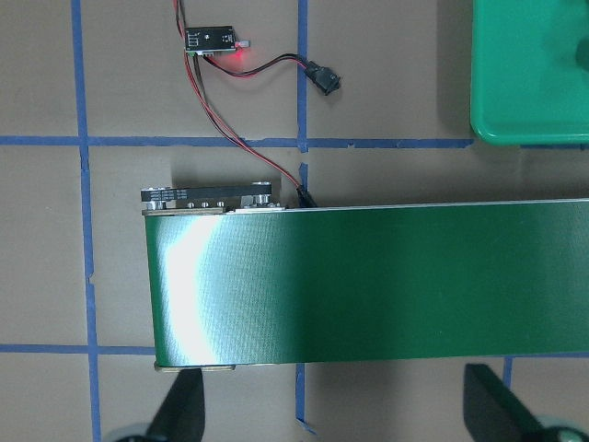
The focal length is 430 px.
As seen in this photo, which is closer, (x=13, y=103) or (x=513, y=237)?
(x=513, y=237)

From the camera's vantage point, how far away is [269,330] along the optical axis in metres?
0.411

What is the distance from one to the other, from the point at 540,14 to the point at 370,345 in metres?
0.387

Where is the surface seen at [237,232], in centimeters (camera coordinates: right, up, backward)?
(-5.7, -1.2, -40.1)

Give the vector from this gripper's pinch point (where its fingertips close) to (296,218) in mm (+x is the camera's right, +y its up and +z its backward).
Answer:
(-14, 60, -239)

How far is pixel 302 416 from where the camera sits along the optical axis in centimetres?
50.3

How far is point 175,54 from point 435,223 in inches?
12.62

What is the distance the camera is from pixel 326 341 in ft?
1.354

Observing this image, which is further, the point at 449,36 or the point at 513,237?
the point at 449,36

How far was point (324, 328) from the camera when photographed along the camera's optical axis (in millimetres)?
411

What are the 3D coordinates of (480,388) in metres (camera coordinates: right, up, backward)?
(0.056, -0.052, -0.131)

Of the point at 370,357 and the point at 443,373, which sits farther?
the point at 443,373

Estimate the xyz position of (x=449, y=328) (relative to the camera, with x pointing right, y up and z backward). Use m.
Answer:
(0.146, -0.105, -0.412)

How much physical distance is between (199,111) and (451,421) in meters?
0.460

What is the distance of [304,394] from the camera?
0.500m

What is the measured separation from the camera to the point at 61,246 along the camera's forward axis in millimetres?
480

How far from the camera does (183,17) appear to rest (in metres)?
0.449

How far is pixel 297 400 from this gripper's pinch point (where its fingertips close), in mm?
373

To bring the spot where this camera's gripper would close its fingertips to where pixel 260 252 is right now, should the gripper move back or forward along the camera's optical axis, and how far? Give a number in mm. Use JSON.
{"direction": "forward", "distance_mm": 243}

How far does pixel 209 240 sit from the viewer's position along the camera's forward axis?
40.2 centimetres

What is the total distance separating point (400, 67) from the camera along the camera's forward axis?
45.5 cm

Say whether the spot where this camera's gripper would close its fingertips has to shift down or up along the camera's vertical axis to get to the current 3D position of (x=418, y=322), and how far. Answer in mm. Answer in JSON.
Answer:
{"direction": "down", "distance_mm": 40}

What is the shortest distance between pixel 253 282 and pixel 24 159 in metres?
0.295

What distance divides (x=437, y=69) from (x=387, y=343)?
291mm

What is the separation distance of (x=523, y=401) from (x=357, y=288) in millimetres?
272
